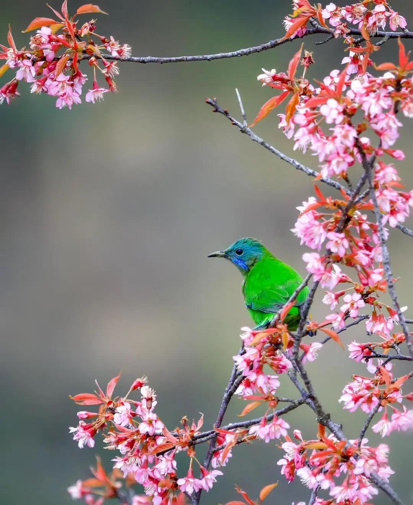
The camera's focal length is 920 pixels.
larger item between the thin twig @ column 272, row 148 and the red leaf @ column 270, row 106	the thin twig
the red leaf @ column 270, row 106 camera depth	38 inches
the bare branch @ column 386, row 256 or the thin twig @ column 272, row 148 in front	the bare branch
